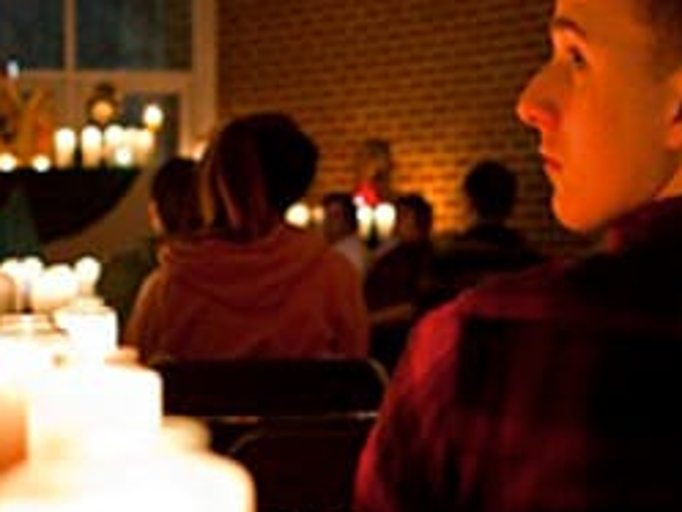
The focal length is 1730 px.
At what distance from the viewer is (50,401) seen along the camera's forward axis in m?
1.15

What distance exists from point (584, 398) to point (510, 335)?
92 millimetres

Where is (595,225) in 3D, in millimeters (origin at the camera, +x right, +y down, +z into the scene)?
(259, -30, 1789)

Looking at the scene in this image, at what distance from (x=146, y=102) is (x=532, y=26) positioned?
323 cm

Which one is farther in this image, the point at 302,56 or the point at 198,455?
the point at 302,56

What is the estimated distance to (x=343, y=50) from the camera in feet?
37.5

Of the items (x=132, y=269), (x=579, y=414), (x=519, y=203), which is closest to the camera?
(x=579, y=414)

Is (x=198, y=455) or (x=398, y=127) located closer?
(x=198, y=455)

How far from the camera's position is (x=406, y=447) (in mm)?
1675

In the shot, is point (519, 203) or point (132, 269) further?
point (519, 203)

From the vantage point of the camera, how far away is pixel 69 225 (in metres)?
9.74

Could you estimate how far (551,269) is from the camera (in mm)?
1597

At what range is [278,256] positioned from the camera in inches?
140

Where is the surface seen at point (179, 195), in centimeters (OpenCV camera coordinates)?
(-43, -16, 463)

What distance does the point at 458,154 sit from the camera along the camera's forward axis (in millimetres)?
10687

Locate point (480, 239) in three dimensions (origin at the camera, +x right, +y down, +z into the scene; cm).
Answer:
(46, -5, 574)

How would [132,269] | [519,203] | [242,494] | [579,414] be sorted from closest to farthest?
[242,494] → [579,414] → [132,269] → [519,203]

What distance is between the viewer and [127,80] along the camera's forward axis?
1237 centimetres

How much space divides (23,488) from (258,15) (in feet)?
37.6

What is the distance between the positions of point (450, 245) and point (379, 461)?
404 cm

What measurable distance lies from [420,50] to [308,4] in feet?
3.60

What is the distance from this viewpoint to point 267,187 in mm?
3548

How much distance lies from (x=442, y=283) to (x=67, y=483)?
4.86 meters
